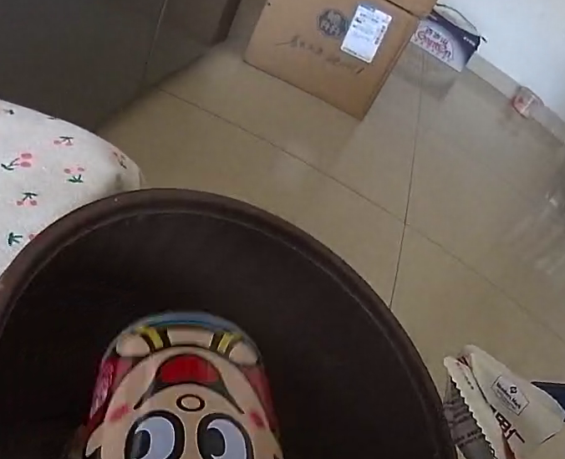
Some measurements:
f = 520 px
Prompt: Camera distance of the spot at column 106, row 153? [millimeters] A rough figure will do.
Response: The estimated depth of the spot at column 106, row 153 from the camera is 267 mm.

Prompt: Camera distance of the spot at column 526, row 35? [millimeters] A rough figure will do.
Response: The estimated depth of the spot at column 526, row 35 from the camera is 2332 mm.

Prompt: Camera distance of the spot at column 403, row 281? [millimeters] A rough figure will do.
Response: The estimated depth of the spot at column 403, row 281 from the camera is 878 mm.

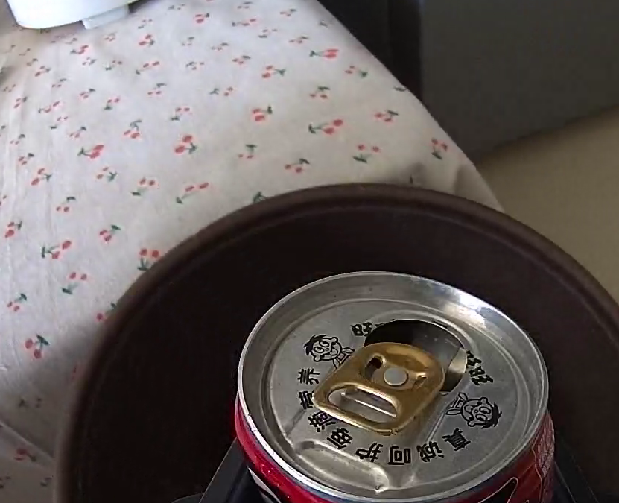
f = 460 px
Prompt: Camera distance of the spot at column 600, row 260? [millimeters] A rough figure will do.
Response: The estimated depth of the spot at column 600, row 260 from the camera is 546 mm.

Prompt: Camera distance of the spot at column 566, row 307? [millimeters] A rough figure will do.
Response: The estimated depth of the spot at column 566, row 307 from the camera is 224 mm.

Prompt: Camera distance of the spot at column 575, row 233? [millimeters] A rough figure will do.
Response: The estimated depth of the spot at column 575, row 233 from the camera is 572 mm.

